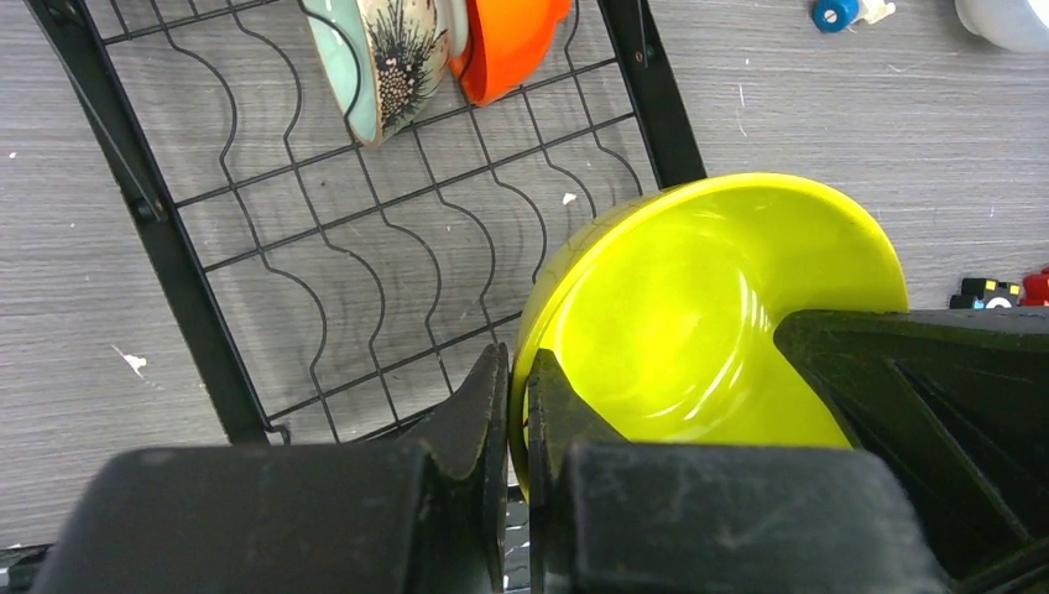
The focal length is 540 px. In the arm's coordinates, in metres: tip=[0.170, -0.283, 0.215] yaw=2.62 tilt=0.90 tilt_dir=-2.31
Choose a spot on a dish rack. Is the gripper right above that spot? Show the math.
Dish rack: at (348, 256)
Where the gripper would land: (438, 328)
Gap right in the image ≈ -0.055 m
Gap up in the image ≈ 0.044 m
Image right, in the arm's axes = (cos(yaw), sin(yaw)) = (cos(2.62), sin(2.62)) = (-0.867, 0.498)
Image up, in the arm's axes = (-sin(yaw), cos(yaw)) = (-0.498, -0.867)
Move = gap right × image right + gap up × image up = -0.055 × (-0.867, 0.498) + 0.044 × (-0.498, -0.867) = (0.026, -0.066) m
Target = tip + move = (0.170, -0.283) + (0.026, -0.066) = (0.196, -0.349) m
Distance to move = √(0.026² + (-0.066)²) = 0.071 m
Lined up (within 0.02 m)? 0.071 ≥ 0.02, so no
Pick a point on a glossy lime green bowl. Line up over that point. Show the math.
Glossy lime green bowl: at (668, 291)
Where the gripper would land: (438, 328)
Gap right in the image ≈ 0.051 m
Gap up in the image ≈ 0.020 m
Image right, in the arm's axes = (cos(yaw), sin(yaw)) = (cos(2.62), sin(2.62)) = (-0.867, 0.498)
Image up, in the arm's axes = (-sin(yaw), cos(yaw)) = (-0.498, -0.867)
Move = gap right × image right + gap up × image up = 0.051 × (-0.867, 0.498) + 0.020 × (-0.498, -0.867) = (-0.054, 0.008) m
Target = tip + move = (0.170, -0.283) + (-0.054, 0.008) = (0.116, -0.275) m
Distance to move = √((-0.054)² + 0.008²) = 0.055 m
Lined up before the move (within 0.02 m)? 0.055 ≥ 0.02, so no
